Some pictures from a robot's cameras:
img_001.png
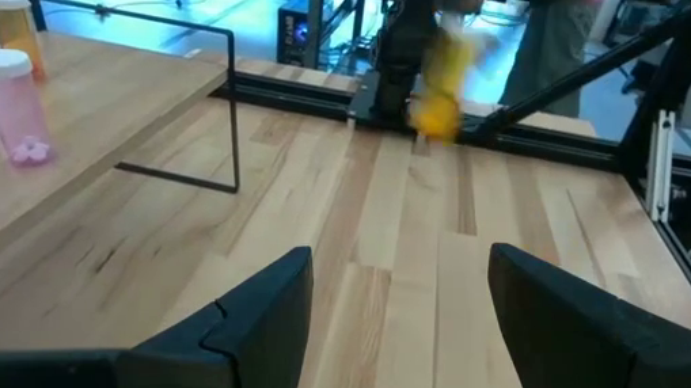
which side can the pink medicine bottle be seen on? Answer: left
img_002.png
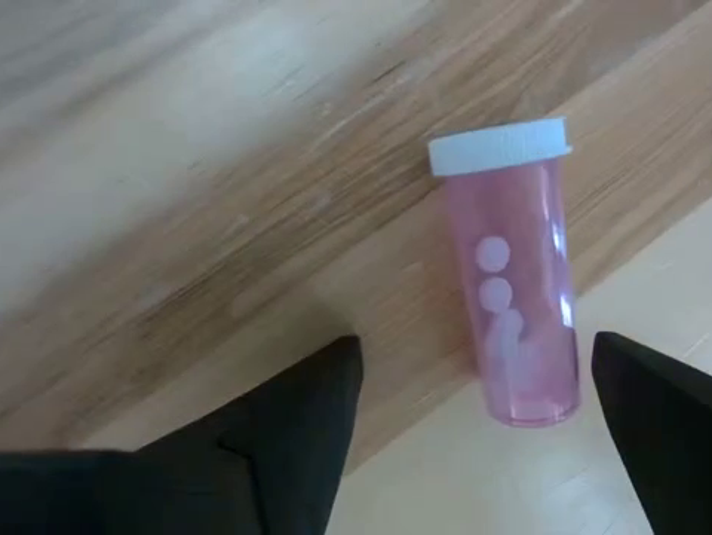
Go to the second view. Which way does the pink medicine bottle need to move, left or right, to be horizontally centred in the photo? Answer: left
